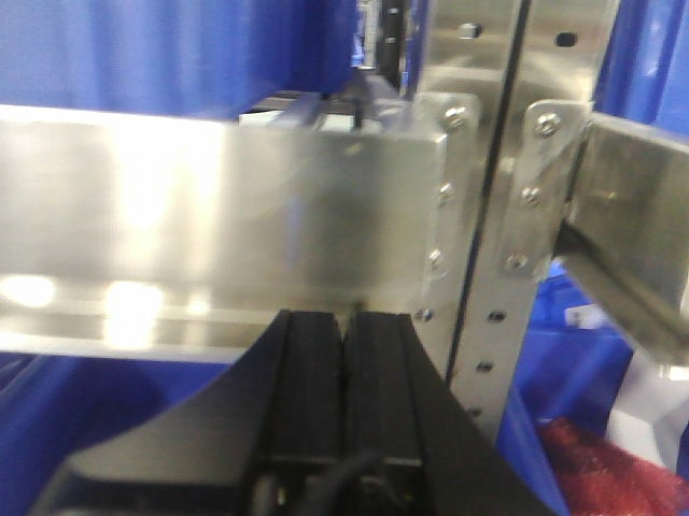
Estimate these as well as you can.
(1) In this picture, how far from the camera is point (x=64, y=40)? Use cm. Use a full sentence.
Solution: From the lens, point (x=64, y=40) is about 21 centimetres away.
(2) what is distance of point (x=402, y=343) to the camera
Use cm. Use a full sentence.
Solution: Point (x=402, y=343) appears at a camera distance of 11 centimetres.
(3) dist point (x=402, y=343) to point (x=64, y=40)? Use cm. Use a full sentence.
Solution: distance from point (x=402, y=343) to point (x=64, y=40) is roughly 19 centimetres
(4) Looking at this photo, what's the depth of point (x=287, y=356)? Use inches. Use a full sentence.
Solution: Relative to the camera, point (x=287, y=356) sits at a depth of 4 inches.
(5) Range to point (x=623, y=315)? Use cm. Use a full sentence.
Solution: The distance from the camera to point (x=623, y=315) is 30 centimetres.
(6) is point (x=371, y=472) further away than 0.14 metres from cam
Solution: no
